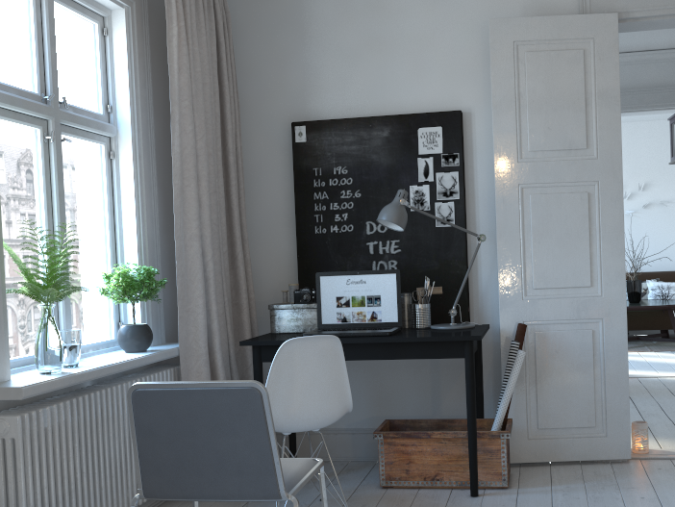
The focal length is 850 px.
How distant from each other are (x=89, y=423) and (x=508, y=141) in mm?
2477

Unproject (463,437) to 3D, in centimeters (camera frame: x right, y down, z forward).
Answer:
(61, 88, 402)

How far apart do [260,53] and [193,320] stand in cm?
167

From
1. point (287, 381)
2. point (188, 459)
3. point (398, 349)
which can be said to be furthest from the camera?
point (398, 349)

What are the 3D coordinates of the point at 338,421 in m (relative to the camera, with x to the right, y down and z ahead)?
(0.01, 0.95, 4.80)

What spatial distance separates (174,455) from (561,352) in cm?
251

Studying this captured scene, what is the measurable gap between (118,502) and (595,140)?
2.89 metres

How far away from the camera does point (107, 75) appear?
13.5 ft

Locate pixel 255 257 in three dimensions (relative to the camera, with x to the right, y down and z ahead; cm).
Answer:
(-47, 2, 492)

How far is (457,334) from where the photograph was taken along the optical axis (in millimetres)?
3969

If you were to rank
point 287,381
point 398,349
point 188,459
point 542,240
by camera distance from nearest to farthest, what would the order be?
point 188,459 → point 287,381 → point 398,349 → point 542,240

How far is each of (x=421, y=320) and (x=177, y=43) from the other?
1.79 metres

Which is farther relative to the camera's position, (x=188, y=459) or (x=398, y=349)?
(x=398, y=349)

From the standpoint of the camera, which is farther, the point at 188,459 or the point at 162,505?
the point at 162,505

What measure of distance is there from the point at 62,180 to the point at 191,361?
3.44 ft

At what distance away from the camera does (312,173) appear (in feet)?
15.7

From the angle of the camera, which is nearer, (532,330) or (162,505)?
(162,505)

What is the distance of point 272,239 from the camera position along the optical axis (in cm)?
490

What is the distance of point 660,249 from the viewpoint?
11.0 metres

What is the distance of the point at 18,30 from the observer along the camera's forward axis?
138 inches

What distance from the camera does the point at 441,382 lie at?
184 inches

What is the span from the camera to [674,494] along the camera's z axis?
12.3 feet

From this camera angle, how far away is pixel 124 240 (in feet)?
13.5
